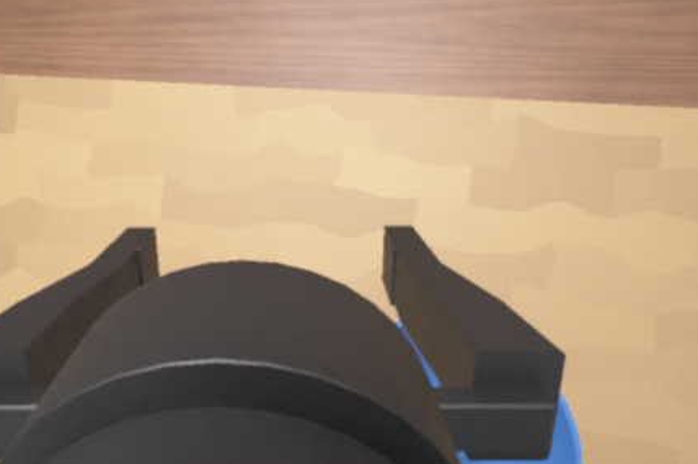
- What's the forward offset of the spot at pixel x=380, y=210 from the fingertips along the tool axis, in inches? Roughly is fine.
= 6
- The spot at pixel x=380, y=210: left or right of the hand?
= right
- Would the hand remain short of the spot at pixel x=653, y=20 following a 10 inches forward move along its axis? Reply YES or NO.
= NO.
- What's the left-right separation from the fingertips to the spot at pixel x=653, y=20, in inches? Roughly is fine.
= 9 right
